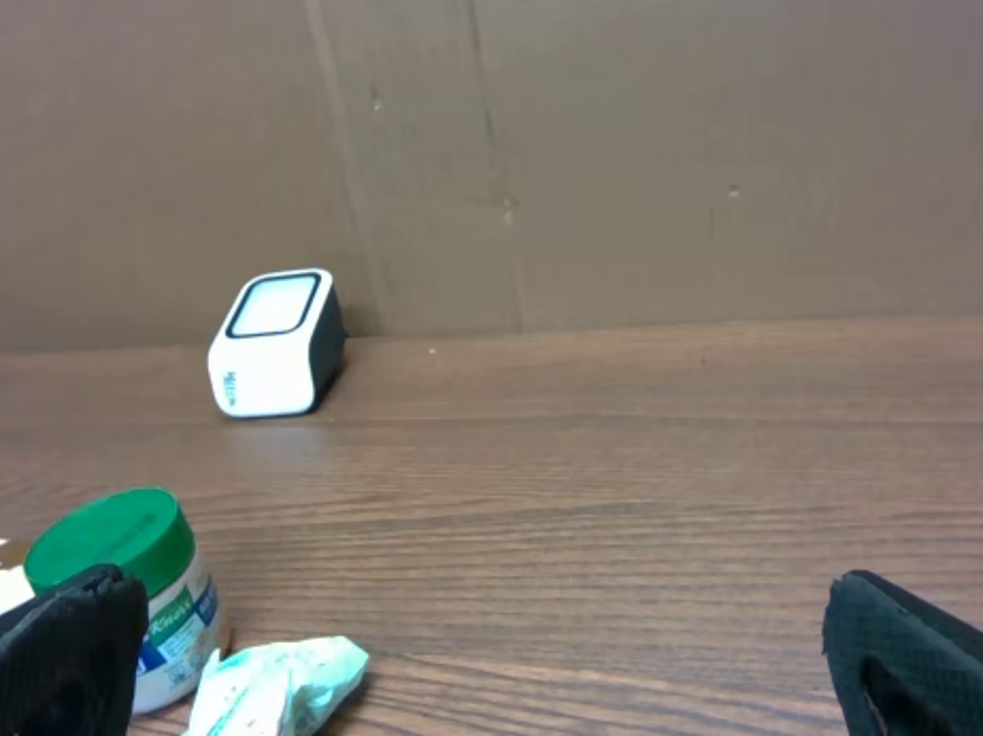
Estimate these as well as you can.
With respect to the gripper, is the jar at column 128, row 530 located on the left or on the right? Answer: Left.
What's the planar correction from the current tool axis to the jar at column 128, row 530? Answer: Left by 16.9 centimeters / down by 13.2 centimeters.
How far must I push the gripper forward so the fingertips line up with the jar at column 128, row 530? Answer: 17.6 centimeters.
